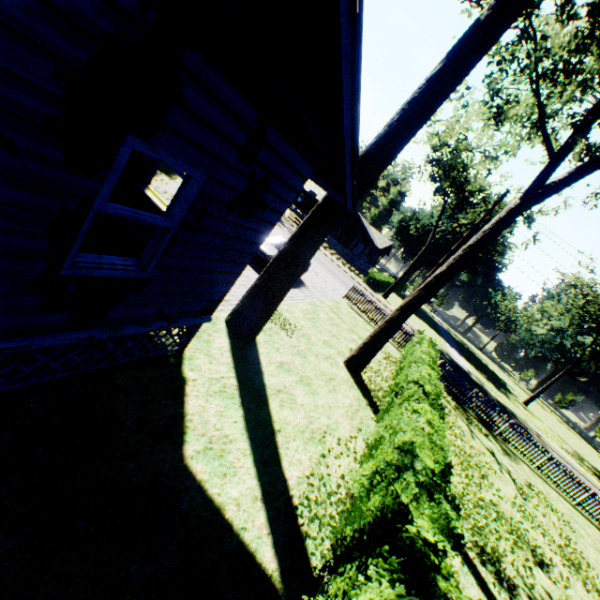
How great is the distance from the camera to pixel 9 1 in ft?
5.59

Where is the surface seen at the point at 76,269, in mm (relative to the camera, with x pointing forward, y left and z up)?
(3203, 2387, 325)

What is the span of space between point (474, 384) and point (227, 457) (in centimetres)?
3043

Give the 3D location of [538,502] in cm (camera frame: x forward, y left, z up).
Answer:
(1325, -1054, -892)

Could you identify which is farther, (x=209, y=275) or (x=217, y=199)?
(x=209, y=275)

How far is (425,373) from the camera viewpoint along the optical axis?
11055mm

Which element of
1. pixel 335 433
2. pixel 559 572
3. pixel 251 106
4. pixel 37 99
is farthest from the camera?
pixel 559 572

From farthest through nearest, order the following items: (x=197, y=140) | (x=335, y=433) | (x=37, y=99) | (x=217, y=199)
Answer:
(x=335, y=433) → (x=217, y=199) → (x=197, y=140) → (x=37, y=99)

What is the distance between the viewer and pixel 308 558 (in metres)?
4.52

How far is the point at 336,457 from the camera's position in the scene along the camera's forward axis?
6770 millimetres

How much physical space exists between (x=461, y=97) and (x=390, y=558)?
444 inches

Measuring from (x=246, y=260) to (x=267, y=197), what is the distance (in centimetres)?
133

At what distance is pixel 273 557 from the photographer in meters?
4.20

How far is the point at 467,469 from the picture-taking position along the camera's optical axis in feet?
36.0

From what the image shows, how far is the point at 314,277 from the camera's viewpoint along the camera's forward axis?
823 inches

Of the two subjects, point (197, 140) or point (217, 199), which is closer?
point (197, 140)

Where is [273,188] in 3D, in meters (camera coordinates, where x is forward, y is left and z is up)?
(4.72, 0.42, 1.75)

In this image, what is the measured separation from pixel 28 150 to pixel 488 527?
12546mm

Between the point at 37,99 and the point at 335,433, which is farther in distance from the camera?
the point at 335,433

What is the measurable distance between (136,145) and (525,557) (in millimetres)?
13284

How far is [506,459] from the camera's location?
50.6 ft

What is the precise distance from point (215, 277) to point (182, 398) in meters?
2.25

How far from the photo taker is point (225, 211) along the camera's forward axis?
14.0 feet
